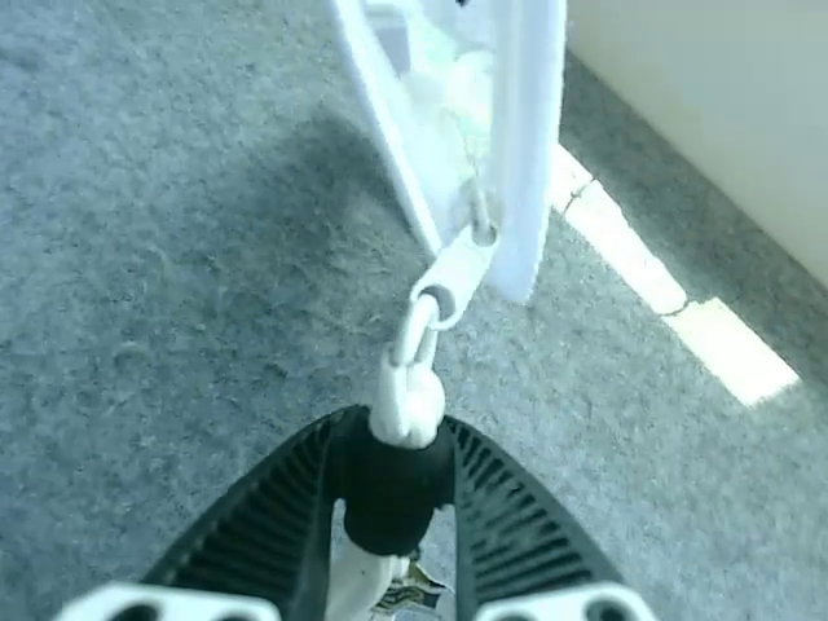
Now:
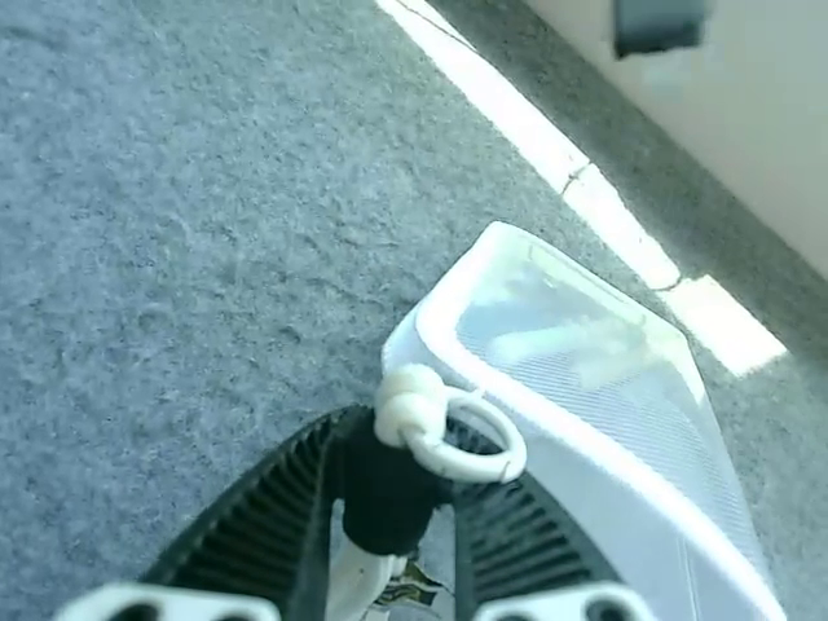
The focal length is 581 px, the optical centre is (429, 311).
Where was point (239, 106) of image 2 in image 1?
[224, 127]
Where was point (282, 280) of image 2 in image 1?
[267, 312]
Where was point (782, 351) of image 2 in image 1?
[793, 378]
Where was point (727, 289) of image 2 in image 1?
[736, 311]
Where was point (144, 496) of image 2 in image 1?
[117, 552]
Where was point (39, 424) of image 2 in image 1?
[7, 476]
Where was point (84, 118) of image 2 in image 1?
[58, 143]
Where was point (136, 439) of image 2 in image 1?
[109, 489]
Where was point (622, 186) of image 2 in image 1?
[626, 203]
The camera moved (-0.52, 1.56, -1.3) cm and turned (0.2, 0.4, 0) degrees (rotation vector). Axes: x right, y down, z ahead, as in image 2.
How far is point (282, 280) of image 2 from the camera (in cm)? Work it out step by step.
Match in image 1: (267, 312)
Lens distortion: small
Corrected for the turn = (267, 312) rotated by (-0.2, -0.4, 0) degrees = (263, 314)
Parallax in y = 314 - 280 = 34 px
Pixels from centre = 314 - 311 = 3 px
Depth = (focal length * move down - pixels from centre * move ahead) / parallax = (581 * 1.56 - 3 * (-1.3)) / 34 = (906.36 - (-3.9)) / 34 = 910.26 / 34 = 26.8 cm
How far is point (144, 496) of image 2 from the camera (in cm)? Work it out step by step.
Match in image 1: (117, 552)
Lens distortion: small
Corrected for the turn = (117, 552) rotated by (-0.2, -0.4, 0) degrees = (111, 555)
Parallax in y = 555 - 496 = 59 px
Pixels from centre = 555 - 311 = 244 px
Depth = (focal length * move down - pixels from centre * move ahead) / parallax = (581 * 1.56 - 244 * (-1.3)) / 59 = (906.36 - (-317.2)) / 59 = 1223.56 / 59 = 20.7 cm
